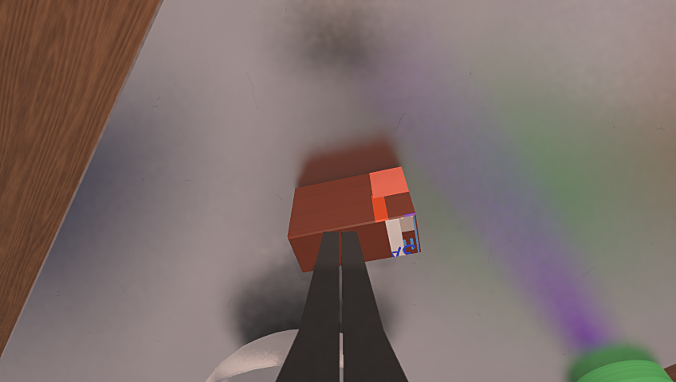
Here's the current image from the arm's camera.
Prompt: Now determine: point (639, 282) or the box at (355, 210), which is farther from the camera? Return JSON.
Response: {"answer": "point (639, 282)"}

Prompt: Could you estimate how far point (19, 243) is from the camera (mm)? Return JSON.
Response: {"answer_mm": 1297}

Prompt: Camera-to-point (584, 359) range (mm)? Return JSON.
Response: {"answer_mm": 354}

